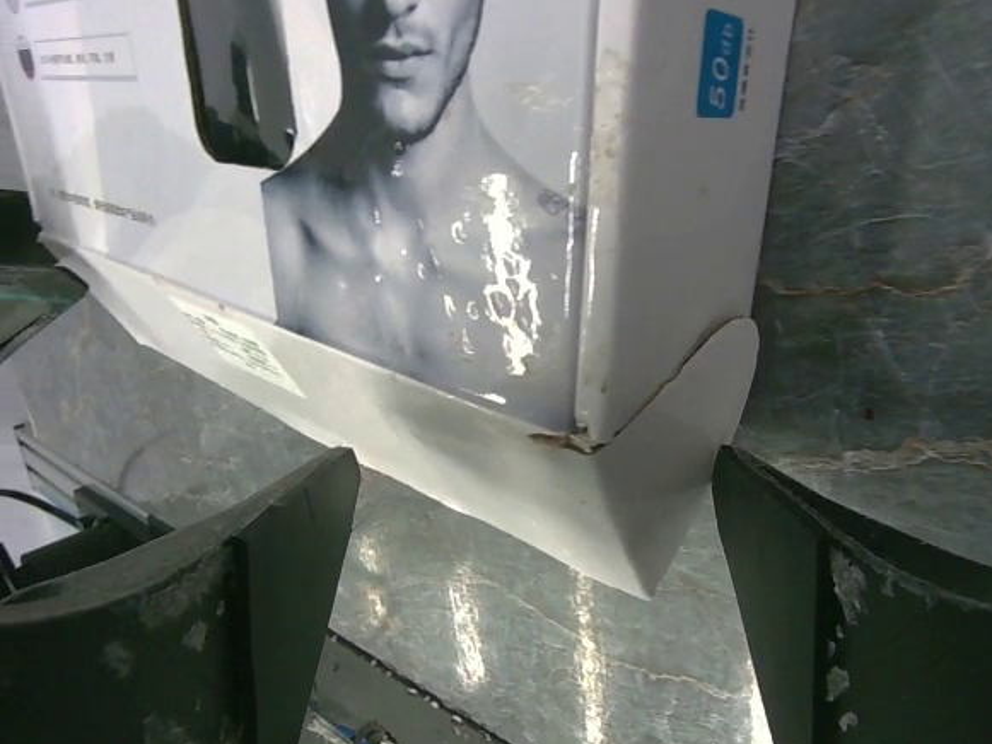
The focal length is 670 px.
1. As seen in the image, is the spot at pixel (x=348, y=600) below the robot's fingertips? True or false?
True.
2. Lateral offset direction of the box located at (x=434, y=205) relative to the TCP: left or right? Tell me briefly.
Left, as far as I can tell.
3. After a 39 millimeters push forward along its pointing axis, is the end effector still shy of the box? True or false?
False
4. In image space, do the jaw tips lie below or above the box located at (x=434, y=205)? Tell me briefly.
In the frame, the jaw tips are below the box located at (x=434, y=205).
